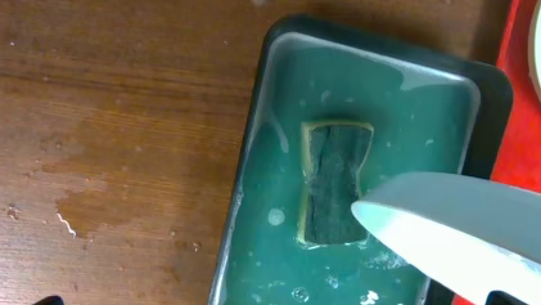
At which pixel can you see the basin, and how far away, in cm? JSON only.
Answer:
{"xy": [251, 169], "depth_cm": 32.8}

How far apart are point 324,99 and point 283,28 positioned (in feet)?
0.20

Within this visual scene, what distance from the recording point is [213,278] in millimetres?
333

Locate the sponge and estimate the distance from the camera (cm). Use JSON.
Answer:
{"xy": [336, 182], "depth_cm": 31.7}

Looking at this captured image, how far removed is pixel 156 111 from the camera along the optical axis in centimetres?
32.3

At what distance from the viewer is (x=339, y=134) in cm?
31.8

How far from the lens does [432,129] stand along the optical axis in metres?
0.33

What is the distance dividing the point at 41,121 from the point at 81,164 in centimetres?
4.2

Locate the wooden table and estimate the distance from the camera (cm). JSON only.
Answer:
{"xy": [59, 215], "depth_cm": 32.5}

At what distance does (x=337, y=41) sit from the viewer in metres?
0.32

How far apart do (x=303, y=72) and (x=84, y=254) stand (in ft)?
0.73

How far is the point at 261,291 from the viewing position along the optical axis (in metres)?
0.34

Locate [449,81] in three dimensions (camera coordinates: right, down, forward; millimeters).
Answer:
(141, -55, 326)

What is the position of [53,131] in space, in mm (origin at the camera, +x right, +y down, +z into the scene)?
(-164, -15, 318)

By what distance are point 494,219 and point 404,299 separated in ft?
0.73

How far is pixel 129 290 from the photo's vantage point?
335 millimetres

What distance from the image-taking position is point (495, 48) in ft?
1.12
